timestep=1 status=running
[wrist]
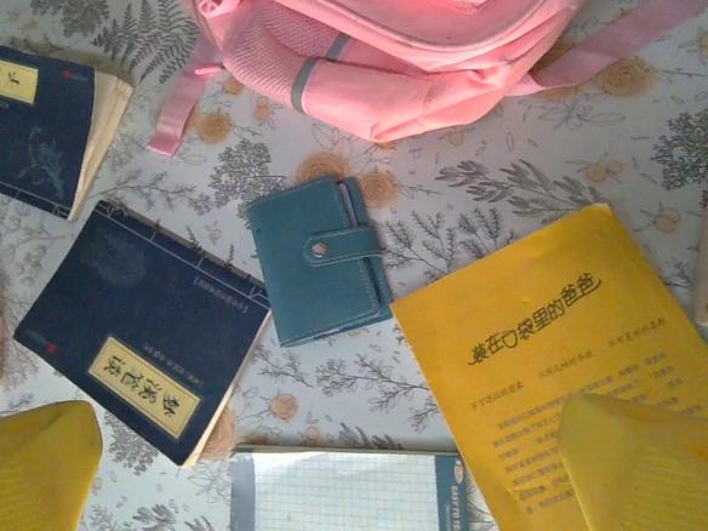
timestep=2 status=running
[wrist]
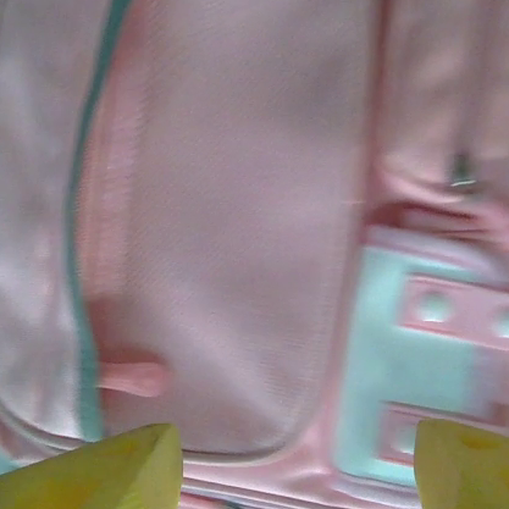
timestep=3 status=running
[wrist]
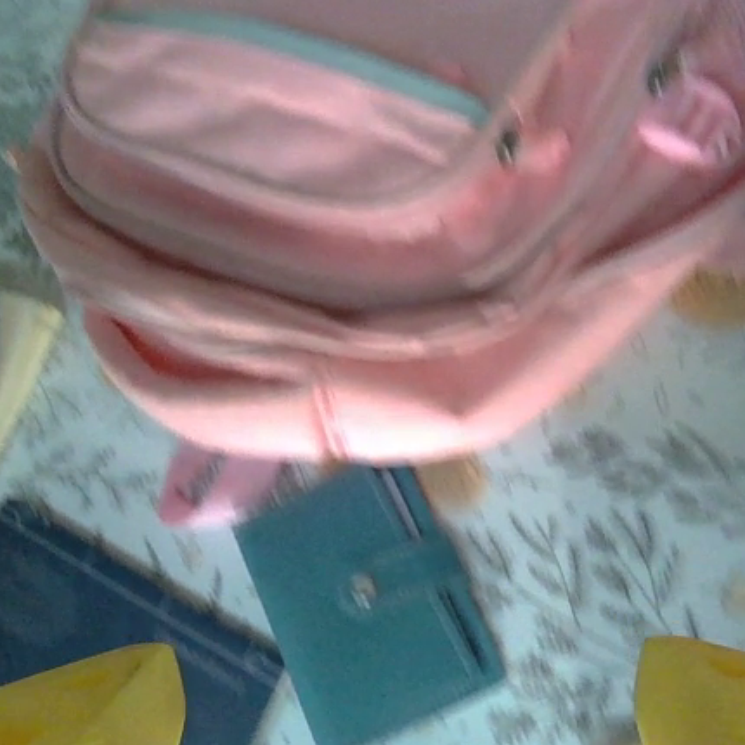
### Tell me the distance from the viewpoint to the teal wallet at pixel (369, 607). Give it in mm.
270 millimetres

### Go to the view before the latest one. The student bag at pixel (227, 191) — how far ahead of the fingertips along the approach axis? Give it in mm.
124 millimetres

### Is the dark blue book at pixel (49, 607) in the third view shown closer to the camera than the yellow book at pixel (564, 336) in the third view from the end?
no

